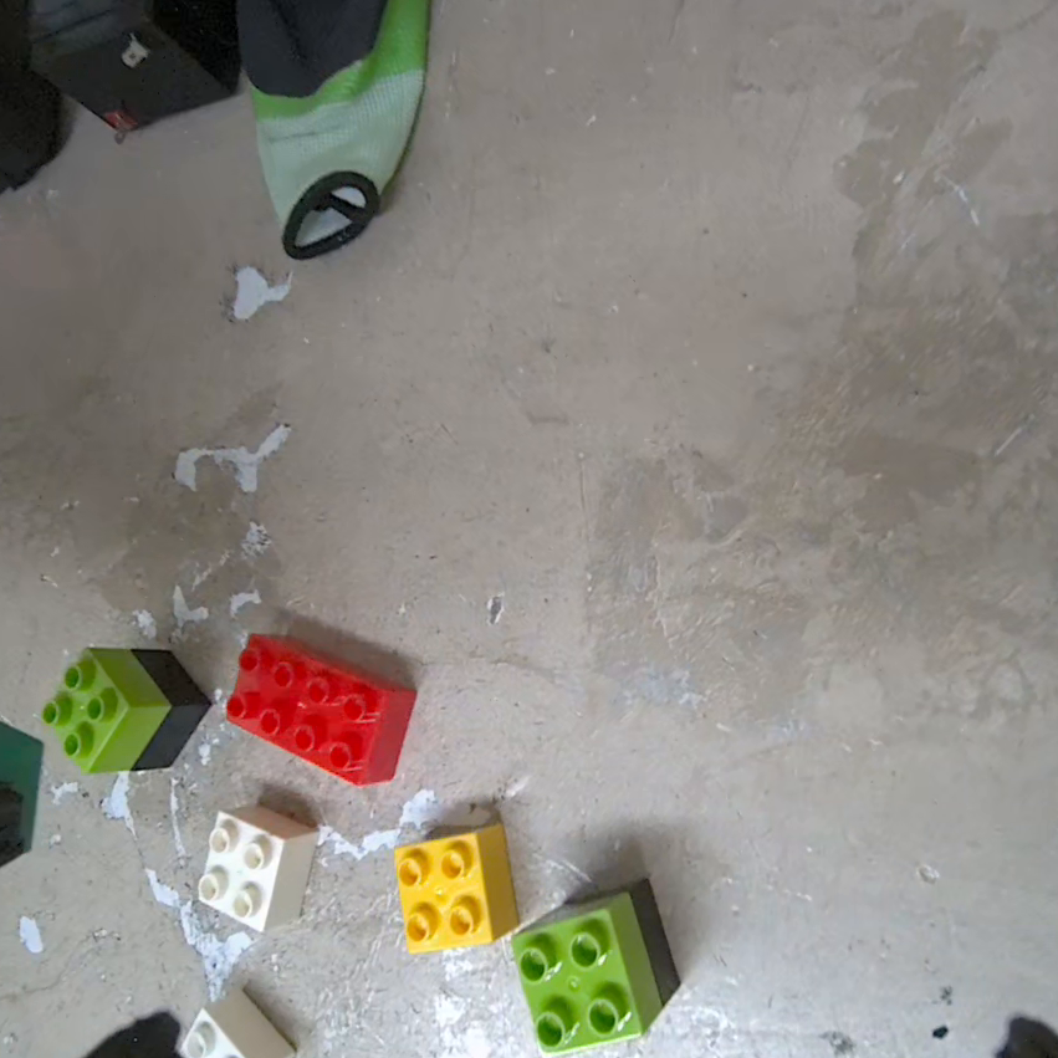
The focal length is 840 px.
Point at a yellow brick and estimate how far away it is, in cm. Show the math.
Pixel: (449, 873)
Edge pixels: (401, 897), (512, 881)
Size in the image = √((512 − 401)² + (897 − 881)²) = 112 px
True size ≈ 3.6 cm
Distance from the camera = focal length × true size ÷ size in the image = 840 × 3.6 ÷ 112 = 27.0 cm
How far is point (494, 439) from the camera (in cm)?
29.9
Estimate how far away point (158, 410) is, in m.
0.363
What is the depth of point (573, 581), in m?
0.282
